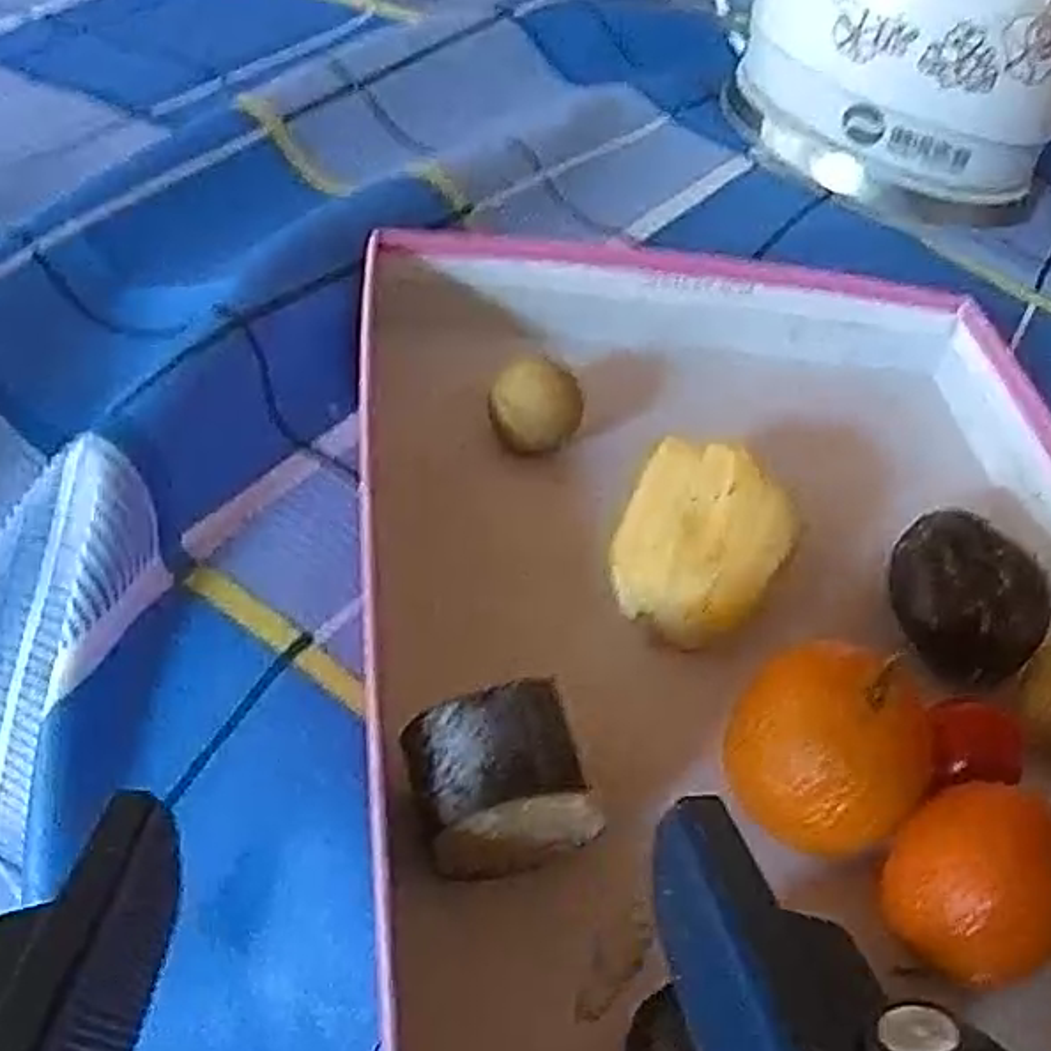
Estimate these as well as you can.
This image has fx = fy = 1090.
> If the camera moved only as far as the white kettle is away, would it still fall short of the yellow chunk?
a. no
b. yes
a
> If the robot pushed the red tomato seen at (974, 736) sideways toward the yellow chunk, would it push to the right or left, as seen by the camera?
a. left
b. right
a
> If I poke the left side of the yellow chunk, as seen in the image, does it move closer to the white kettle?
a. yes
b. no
a
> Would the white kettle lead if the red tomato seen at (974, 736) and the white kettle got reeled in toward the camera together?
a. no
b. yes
a
